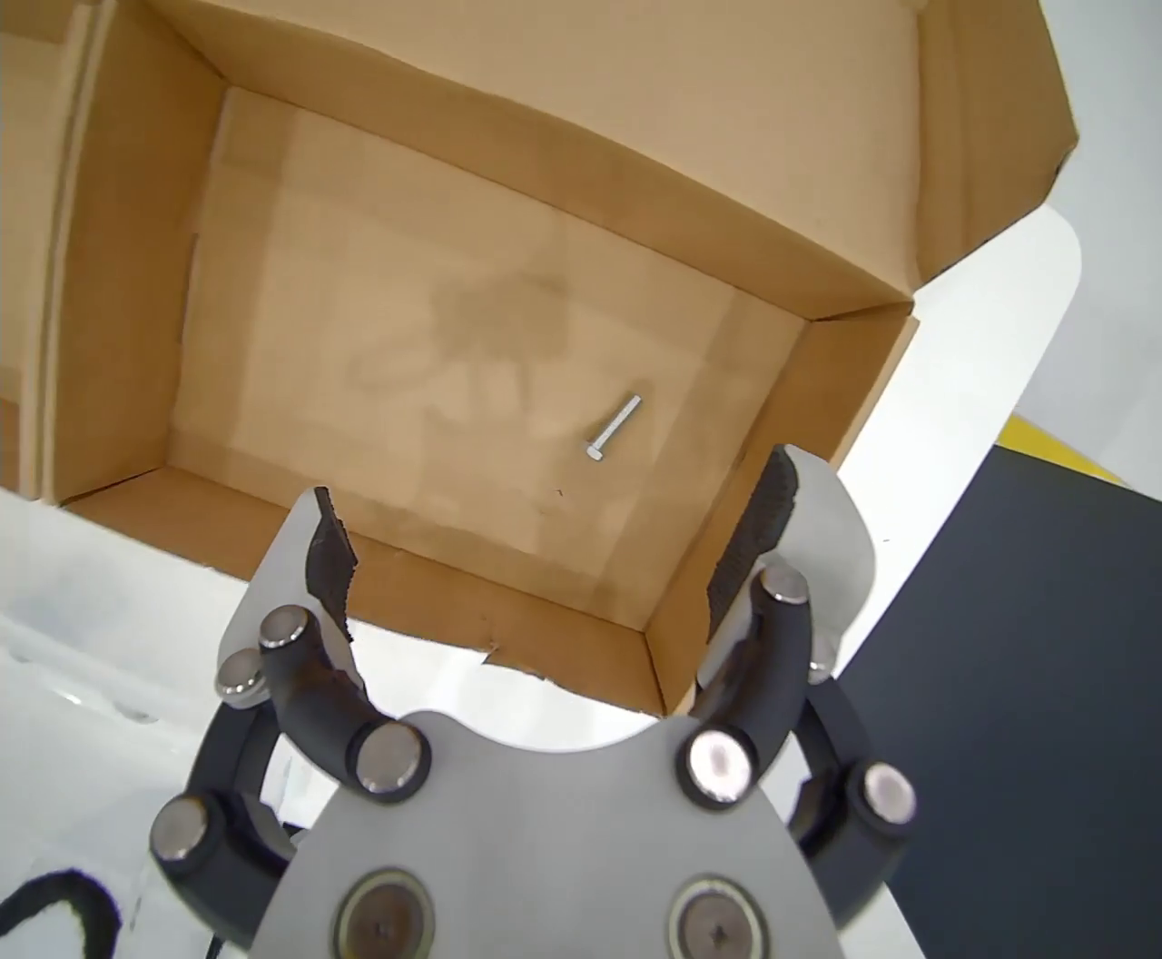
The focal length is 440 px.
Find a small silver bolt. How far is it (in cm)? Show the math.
Pixel: (614, 427)
Opposite edges: (591, 458), (634, 394)
Apparent size = √((634 - 591)² + (458 - 394)²) = 77 px
Real size ≈ 4.1 cm
Depth = focal length · real size / apparent size = 440 · 4.1 / 77 = 23.4 cm
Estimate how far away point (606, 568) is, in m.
0.26
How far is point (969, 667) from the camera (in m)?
0.69
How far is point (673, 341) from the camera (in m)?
0.22
